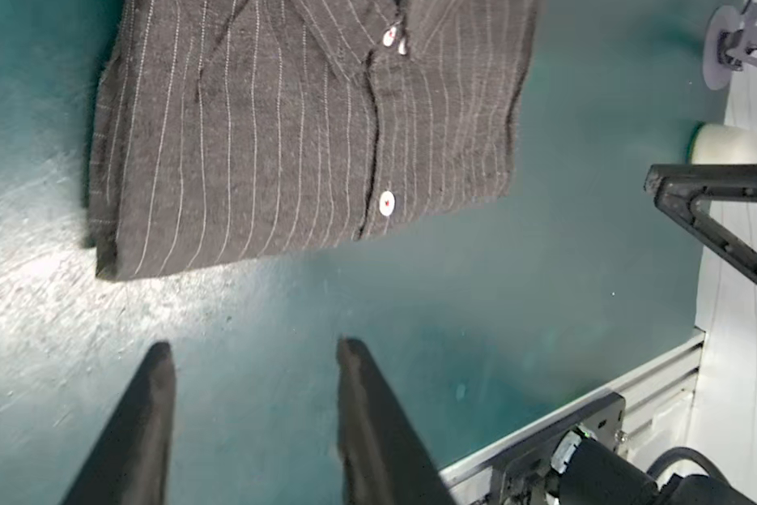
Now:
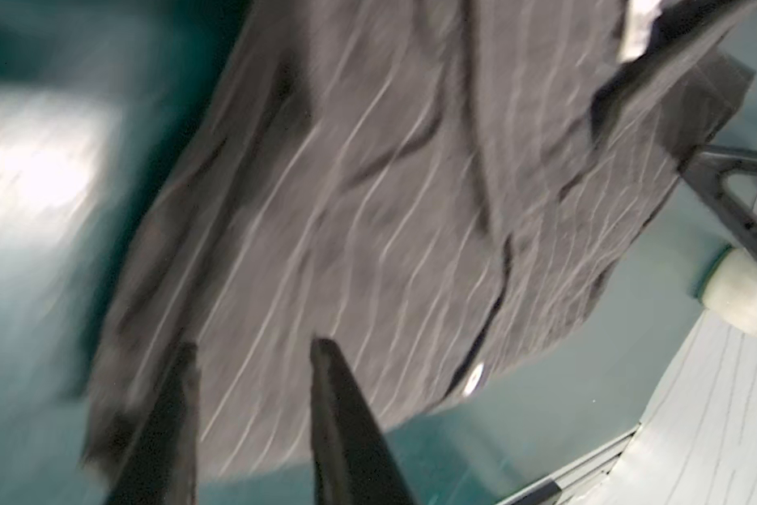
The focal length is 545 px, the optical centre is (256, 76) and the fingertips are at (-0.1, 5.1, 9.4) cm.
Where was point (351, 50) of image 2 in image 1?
out of view
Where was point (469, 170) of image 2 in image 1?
[306, 34]
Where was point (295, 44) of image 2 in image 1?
out of view
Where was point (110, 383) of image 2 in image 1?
[99, 212]
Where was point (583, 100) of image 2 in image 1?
out of view
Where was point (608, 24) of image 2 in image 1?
out of view
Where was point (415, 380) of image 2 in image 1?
[316, 186]
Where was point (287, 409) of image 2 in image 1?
[209, 201]
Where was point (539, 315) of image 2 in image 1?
[441, 159]
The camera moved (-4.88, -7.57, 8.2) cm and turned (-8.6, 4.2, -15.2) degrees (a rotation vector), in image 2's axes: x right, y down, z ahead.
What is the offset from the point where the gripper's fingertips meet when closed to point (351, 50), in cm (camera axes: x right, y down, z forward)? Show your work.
In image 1: out of view, so can't triangulate
Depth ≈ 11.7 cm
Right of the camera = (x - centre x) × depth / focal length = (351 - 256) × 11.7 / 545 = 2.0 cm
Down from the camera = (y - centre y) × depth / focal length = (50 - 76) × 11.7 / 545 = -0.6 cm
From the fingertips = (right, down, depth) - fingertips = (2.0, -0.6, 11.7) - (-0.1, 5.1, 9.4) = (2.1, -5.7, 2.3) cm
Between the fingers? no
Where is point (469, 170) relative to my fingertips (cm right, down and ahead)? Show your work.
In image 1: (306, 34)
Lens distortion: small
Without the rotation = (306, 34) rotated by (8.6, -4.2, 15.2) degrees = (287, -39)
Disparity in y = -39 - 170 = -209 px
Pixels from centre = -39 - 76 = -115 px
Depth = (focal length × move down - pixels from centre × move ahead) / disparity = (545 × (-7.57) - (-115) × 8.2) / (-209) = (-4125.65 - (-943)) / (-209) = -3182.65 / (-209) = 15.2 cm
Right of the camera = (x - centre x) × depth / focal length = (469 - 256) × 15.2 / 545 = 5.9 cm
Down from the camera = (y - centre y) × depth / focal length = (170 - 76) × 15.2 / 545 = 2.6 cm
From the fingertips = (right, down, depth) - fingertips = (5.9, 2.6, 15.2) - (-0.1, 5.1, 9.4) = (6.0, -2.5, 5.8) cm
Between the fingers? no
